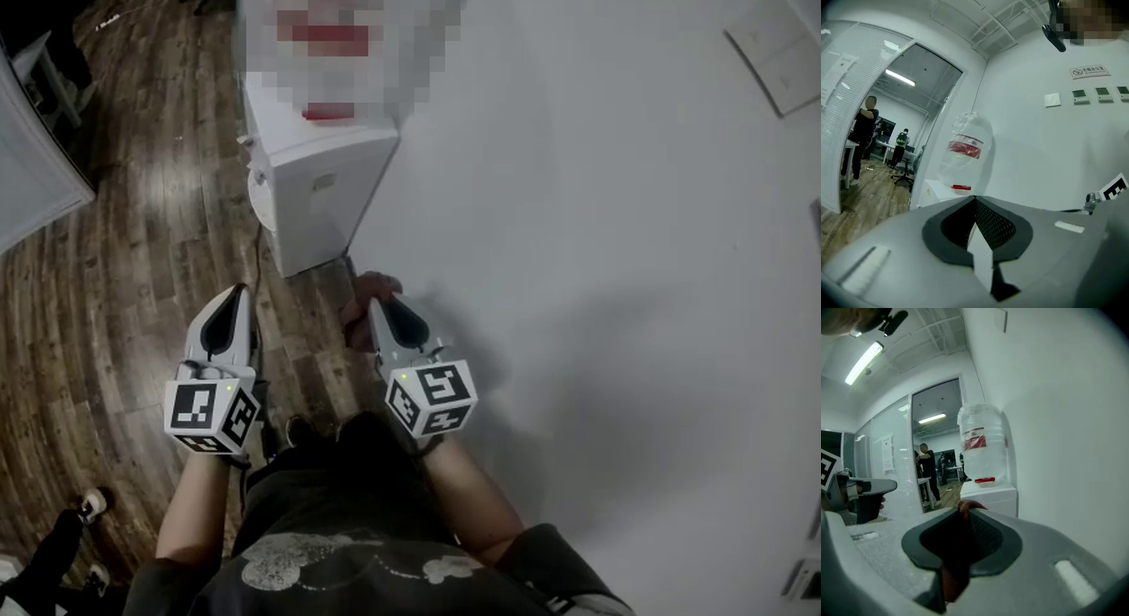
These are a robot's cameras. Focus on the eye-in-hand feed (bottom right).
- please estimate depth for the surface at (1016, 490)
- Looks like 0.422 m.
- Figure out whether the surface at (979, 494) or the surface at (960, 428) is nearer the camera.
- the surface at (979, 494)
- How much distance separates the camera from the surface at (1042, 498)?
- I'd say 0.237 m.
